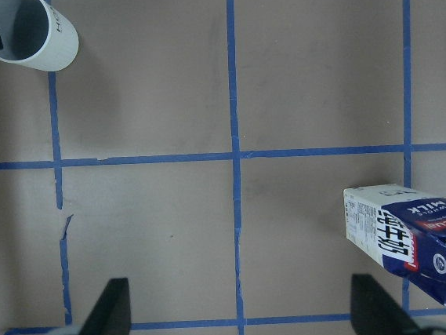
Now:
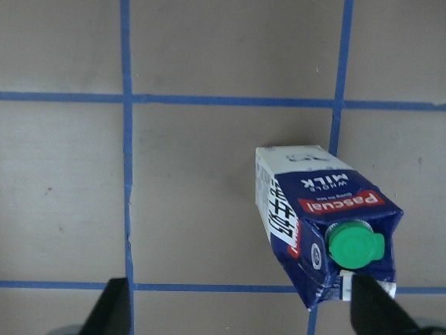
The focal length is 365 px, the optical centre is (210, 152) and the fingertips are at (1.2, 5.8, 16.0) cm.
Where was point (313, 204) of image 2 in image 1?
[428, 224]
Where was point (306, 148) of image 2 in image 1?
[389, 186]
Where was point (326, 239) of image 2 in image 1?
out of view
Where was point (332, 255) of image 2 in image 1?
out of view
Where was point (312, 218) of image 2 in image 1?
[435, 233]
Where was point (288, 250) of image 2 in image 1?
[404, 266]
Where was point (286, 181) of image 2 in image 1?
[395, 210]
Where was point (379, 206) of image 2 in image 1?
out of view
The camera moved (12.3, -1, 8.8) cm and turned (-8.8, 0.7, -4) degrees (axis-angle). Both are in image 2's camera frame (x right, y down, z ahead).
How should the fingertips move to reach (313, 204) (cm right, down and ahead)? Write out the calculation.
In image 1: (428, 224)
Lens distortion: small
Without the rotation = (428, 224) rotated by (8.8, -0.7, 4) degrees = (414, 181)
Parallax in x = 414 - 313 = 101 px
Pixels from centre = 414 - 210 = 204 px
Depth = (focal length * move right - pixels from centre * move ahead) / parallax = (365 * 12.3 - 204 * 8.8) / 101 = (4489.5 - 1795.2) / 101 = 2694.3 / 101 = 26.7 cm
Right of the camera = (x - centre x) * depth / focal length = (313 - 210) * 26.7 / 365 = 7.5 cm
Down from the camera = (y - centre y) * depth / focal length = (204 - 152) * 26.7 / 365 = 3.8 cm
From the fingertips = (right, down, depth) - fingertips = (7.5, 3.8, 26.7) - (1.2, 5.8, 16.0) = (6.3, -2.0, 10.7) cm
Between the fingers? no
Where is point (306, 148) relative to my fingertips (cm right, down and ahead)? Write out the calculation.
In image 1: (389, 186)
Lens distortion: small
Without the rotation = (389, 186) rotated by (8.8, -0.7, 4) degrees = (382, 142)
Parallax in x = 382 - 306 = 76 px
Pixels from centre = 382 - 210 = 172 px
Depth = (focal length * move right - pixels from centre * move ahead) / parallax = (365 * 12.3 - 172 * 8.8) / 76 = (4489.5 - 1513.6) / 76 = 2975.9 / 76 = 39.2 cm
Right of the camera = (x - centre x) * depth / focal length = (306 - 210) * 39.2 / 365 = 10.3 cm
Down from the camera = (y - centre y) * depth / focal length = (148 - 152) * 39.2 / 365 = -0.4 cm
From the fingertips = (right, down, depth) - fingertips = (10.3, -0.4, 39.2) - (1.2, 5.8, 16.0) = (9.1, -6.2, 23.2) cm
Between the fingers? no
